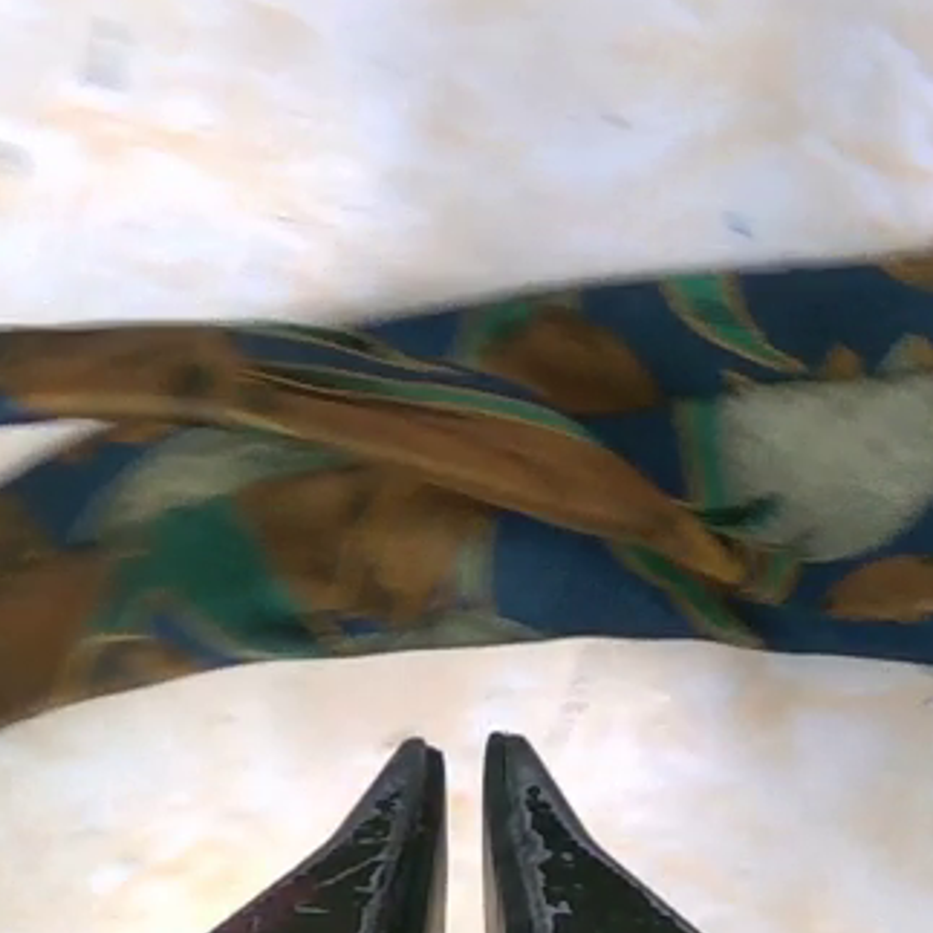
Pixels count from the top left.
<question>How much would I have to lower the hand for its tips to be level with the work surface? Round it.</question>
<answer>I'd estimate 0.05 m.</answer>
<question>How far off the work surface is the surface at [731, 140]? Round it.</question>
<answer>It's 0.00 m up.</answer>
